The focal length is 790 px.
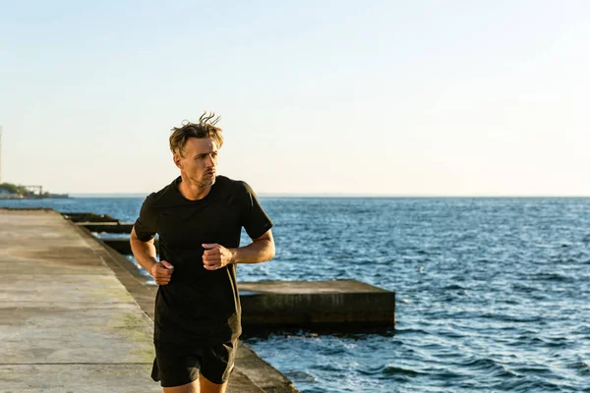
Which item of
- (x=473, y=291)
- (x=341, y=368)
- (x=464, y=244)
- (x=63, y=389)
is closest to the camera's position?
(x=63, y=389)

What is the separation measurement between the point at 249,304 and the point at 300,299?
96 cm

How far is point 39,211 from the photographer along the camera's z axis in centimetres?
5644

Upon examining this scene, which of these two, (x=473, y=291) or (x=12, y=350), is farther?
(x=473, y=291)

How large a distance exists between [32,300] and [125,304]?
49.5 inches

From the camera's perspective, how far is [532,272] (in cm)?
3167

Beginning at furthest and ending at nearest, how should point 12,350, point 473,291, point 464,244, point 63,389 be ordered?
point 464,244, point 473,291, point 12,350, point 63,389

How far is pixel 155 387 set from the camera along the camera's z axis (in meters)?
6.37

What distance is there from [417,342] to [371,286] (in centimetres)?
171

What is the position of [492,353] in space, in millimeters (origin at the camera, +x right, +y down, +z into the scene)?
(3497, 2782, 14062)

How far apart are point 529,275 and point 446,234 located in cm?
3519

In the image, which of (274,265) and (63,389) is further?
(274,265)

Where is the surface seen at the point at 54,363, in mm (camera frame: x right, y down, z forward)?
(-2128, 1475, 7016)

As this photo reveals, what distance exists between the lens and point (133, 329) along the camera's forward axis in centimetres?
879

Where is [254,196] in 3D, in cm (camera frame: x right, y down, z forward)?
(-21, 0, 405)

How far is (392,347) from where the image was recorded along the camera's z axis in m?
14.0

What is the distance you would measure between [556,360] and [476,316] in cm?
493

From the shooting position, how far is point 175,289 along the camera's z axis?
3.96m

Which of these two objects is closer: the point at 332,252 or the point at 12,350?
the point at 12,350

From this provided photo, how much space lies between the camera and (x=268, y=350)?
13109 mm

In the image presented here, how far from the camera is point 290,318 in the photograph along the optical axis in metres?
14.5

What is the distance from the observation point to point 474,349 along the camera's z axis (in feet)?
47.3

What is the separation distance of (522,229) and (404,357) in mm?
66954
